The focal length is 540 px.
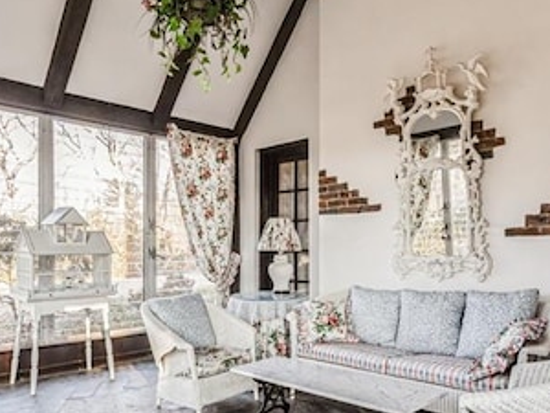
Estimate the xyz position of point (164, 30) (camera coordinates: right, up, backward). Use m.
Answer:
(-0.62, 0.97, -3.14)

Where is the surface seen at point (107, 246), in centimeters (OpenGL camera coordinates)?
(-153, -38, -494)

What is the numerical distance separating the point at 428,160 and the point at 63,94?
338 cm

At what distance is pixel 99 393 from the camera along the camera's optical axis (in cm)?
422

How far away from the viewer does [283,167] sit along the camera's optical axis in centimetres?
632

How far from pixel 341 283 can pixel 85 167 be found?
110 inches

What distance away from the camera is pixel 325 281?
4.81 metres

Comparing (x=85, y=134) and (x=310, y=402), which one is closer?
(x=310, y=402)

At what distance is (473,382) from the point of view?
297 cm

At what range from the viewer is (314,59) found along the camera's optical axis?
5837 mm

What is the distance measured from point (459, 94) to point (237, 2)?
6.13 ft

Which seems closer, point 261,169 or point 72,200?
point 72,200

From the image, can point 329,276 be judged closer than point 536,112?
No

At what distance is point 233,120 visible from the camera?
652 cm

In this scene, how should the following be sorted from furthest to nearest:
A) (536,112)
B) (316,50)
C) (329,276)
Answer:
(316,50)
(329,276)
(536,112)

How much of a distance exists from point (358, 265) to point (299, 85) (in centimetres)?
229

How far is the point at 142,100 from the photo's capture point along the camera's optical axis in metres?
5.77

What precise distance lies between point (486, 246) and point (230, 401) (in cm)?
222

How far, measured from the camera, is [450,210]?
409 cm

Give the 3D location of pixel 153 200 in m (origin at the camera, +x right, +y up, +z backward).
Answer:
(-1.32, 0.04, -5.90)

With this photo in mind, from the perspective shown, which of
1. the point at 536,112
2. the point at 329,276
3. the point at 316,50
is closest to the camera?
the point at 536,112

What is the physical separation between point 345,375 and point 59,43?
3.80 metres

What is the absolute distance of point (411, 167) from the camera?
14.1 ft
